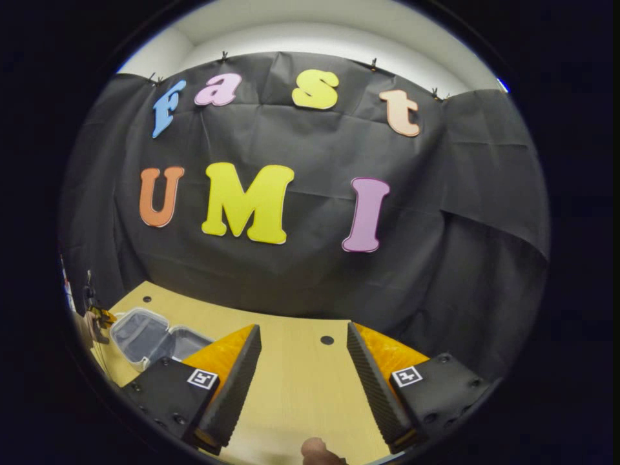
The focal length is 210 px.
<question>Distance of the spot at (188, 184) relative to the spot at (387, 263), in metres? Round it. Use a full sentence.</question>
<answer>The segment joining the spot at (387, 263) and the spot at (188, 184) has a length of 0.95 metres.</answer>
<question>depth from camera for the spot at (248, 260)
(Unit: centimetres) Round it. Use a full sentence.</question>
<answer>The spot at (248, 260) has a depth from the camera of 75 centimetres.</answer>
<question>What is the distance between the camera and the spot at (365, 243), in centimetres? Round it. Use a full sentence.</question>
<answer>From the lens, the spot at (365, 243) is about 76 centimetres away.</answer>
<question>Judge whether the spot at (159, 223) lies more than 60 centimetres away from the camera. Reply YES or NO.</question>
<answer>YES</answer>
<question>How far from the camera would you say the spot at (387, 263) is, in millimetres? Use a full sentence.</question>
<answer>From where the picture was taken, the spot at (387, 263) is about 818 millimetres away.</answer>
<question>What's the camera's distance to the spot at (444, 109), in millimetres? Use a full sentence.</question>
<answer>The spot at (444, 109) has a depth from the camera of 748 millimetres.</answer>
